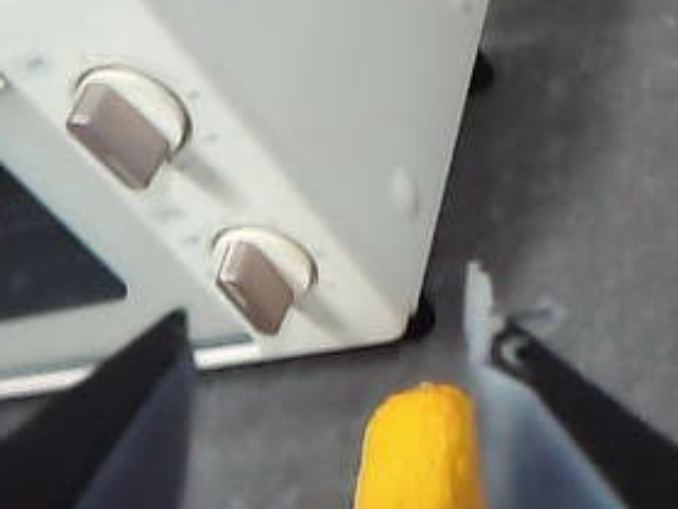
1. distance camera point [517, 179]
Depth: 46 centimetres.
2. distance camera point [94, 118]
Depth: 31 centimetres.
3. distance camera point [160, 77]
Depth: 32 centimetres.
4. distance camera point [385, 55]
Depth: 40 centimetres.
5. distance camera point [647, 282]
Depth: 39 centimetres.
